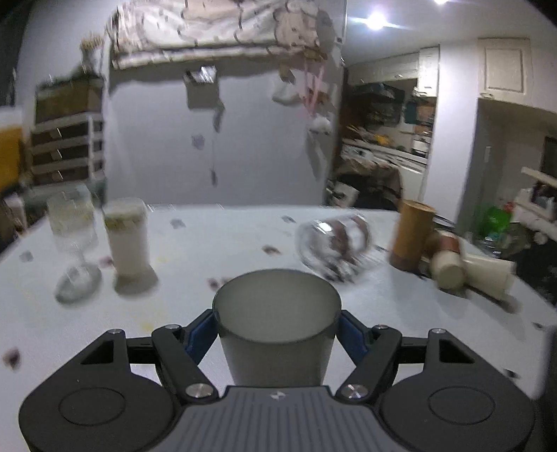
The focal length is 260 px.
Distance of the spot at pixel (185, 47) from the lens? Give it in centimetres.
roughly 89.7 cm
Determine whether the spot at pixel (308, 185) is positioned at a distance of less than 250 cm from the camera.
yes
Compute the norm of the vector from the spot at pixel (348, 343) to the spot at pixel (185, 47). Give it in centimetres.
roughly 123.1 cm
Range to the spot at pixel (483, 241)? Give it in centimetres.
roughly 138.0 cm
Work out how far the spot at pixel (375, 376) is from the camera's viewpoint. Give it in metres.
roughly 0.062 m
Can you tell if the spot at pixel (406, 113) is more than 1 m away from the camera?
yes
